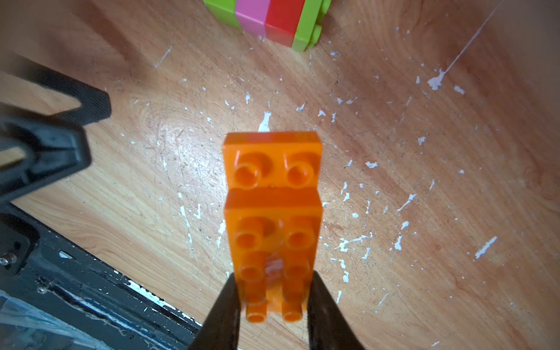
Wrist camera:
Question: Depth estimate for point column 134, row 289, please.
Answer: Close to 23.6cm.

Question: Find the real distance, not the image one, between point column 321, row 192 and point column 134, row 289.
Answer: About 24.8cm apart.

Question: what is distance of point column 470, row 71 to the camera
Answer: 15.4cm or so.

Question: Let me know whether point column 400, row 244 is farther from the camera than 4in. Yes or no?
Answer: yes

